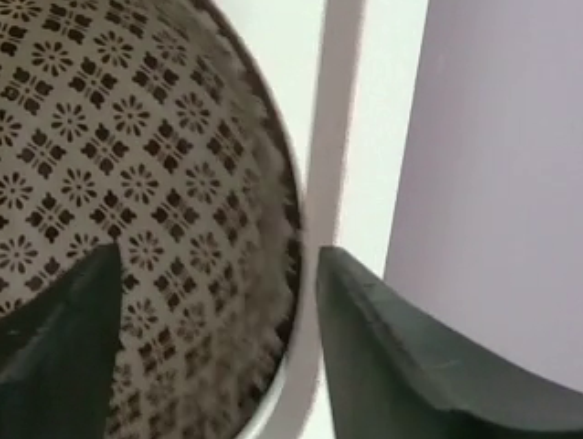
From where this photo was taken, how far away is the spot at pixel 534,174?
21.4 inches.
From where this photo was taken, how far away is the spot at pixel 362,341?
4.1 inches.
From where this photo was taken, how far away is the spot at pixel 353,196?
18.2 inches.
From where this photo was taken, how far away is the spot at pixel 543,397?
3.0 inches.
